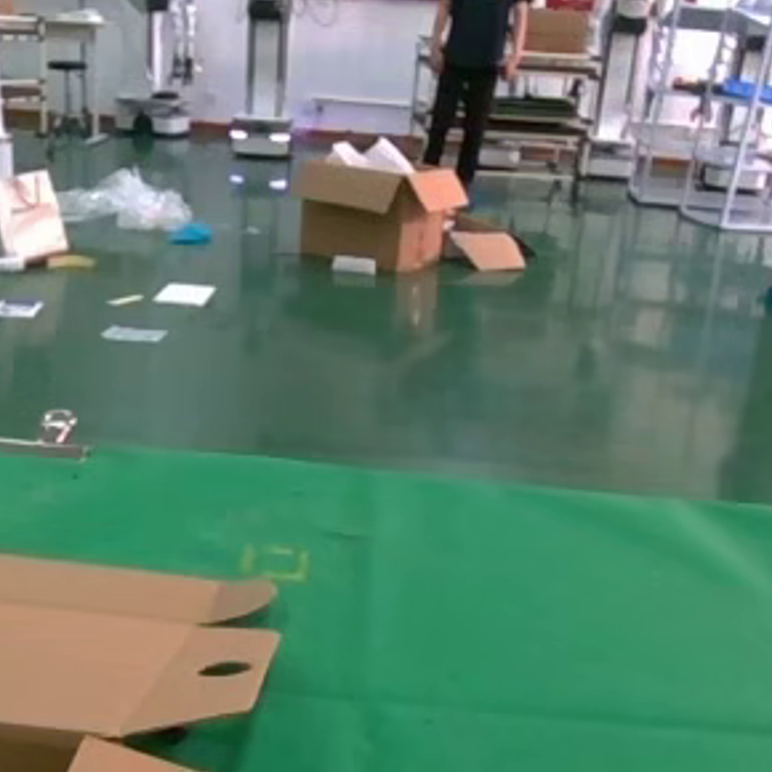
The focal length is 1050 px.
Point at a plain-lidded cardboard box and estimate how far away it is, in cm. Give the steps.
Location: (379, 216)
Edges: (305, 211), (445, 223)
Size in pixels = sqrt((445 - 305)^2 + (223 - 211)^2) = 141 px
True size ≈ 57.9 cm
Depth = focal length * true size / size in pixels = 1050 * 57.9 / 141 = 431.2 cm
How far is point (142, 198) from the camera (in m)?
4.678
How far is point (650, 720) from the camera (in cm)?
50.8
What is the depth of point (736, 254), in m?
4.725
